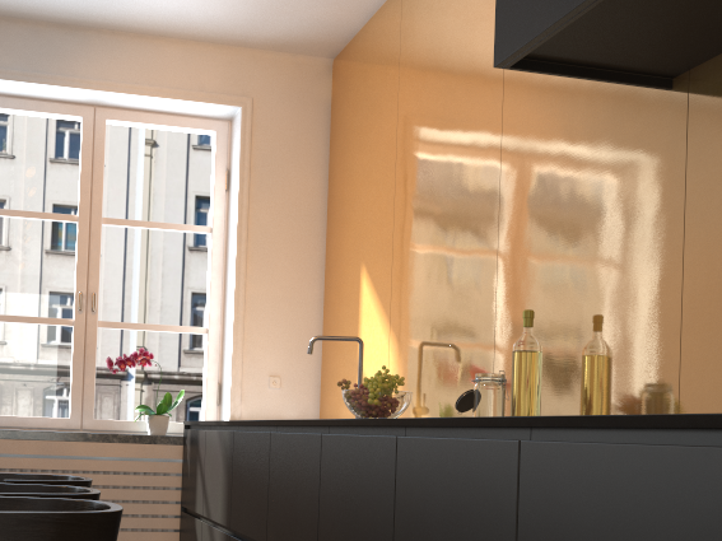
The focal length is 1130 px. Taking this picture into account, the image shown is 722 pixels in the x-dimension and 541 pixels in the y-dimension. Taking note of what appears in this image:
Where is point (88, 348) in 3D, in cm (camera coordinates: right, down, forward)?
(-138, 39, 566)

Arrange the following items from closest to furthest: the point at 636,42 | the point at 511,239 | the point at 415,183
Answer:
the point at 636,42 → the point at 511,239 → the point at 415,183

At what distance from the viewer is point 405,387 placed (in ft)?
14.9

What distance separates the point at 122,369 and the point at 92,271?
0.56 metres

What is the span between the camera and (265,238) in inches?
228

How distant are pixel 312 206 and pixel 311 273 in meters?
0.34

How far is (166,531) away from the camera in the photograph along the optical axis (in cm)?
547

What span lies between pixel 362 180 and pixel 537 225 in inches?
75.1

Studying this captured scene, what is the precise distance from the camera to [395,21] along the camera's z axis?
5066mm

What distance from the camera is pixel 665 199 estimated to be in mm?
2877

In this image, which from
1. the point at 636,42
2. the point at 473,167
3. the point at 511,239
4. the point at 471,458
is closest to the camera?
the point at 471,458

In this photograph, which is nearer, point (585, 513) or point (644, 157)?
point (585, 513)

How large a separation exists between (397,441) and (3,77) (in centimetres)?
370

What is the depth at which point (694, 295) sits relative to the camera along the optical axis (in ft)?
8.89

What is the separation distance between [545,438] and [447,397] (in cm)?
224

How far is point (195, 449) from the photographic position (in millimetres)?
5128

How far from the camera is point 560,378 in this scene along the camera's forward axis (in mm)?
3299

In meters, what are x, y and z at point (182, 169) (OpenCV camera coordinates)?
(-8.54, -4.77, 54.54)

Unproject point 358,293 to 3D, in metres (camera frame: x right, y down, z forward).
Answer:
(-0.01, 0.11, 5.27)

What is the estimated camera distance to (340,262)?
5.59m

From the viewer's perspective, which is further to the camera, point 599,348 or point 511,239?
point 511,239

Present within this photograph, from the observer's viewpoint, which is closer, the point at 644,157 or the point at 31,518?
the point at 31,518

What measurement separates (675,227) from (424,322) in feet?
5.57
